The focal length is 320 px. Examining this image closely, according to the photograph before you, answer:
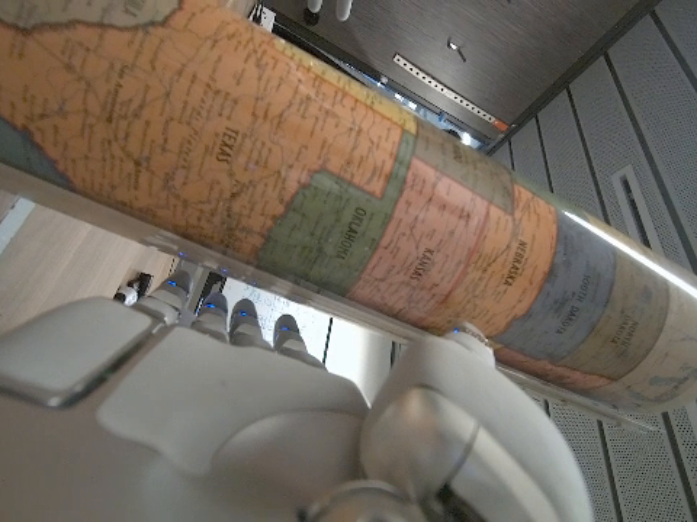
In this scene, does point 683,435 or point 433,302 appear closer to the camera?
point 433,302

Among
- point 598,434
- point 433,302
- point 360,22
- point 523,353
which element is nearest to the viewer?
point 433,302

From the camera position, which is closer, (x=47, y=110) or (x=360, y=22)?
(x=47, y=110)

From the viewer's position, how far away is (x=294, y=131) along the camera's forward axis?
12.7cm

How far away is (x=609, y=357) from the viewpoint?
0.633 ft

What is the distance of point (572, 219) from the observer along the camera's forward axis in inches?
7.16

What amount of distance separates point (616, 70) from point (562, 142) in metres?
0.374

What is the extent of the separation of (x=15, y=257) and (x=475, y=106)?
2505mm

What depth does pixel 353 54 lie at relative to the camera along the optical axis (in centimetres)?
209.3

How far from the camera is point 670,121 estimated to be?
146.3 cm

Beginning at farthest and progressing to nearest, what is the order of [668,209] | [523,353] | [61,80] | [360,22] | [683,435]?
[360,22] > [668,209] > [683,435] > [523,353] > [61,80]

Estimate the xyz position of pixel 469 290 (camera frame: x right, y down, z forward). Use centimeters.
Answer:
(5.9, 1.4, 16.1)

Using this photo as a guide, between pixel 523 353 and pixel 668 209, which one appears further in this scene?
pixel 668 209

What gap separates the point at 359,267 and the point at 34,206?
0.245m

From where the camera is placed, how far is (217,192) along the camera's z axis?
0.125 metres

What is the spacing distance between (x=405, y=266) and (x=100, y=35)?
0.139 metres

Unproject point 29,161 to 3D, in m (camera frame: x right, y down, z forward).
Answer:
(-0.119, -0.034, 0.114)

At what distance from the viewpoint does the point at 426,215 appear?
0.147m

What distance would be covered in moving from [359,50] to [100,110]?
229.3 centimetres

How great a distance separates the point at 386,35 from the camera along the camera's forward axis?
199.2cm

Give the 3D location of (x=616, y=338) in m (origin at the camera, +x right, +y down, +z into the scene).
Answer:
(0.149, 0.040, 0.188)

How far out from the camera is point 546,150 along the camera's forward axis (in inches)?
78.79

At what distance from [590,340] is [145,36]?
24.5cm
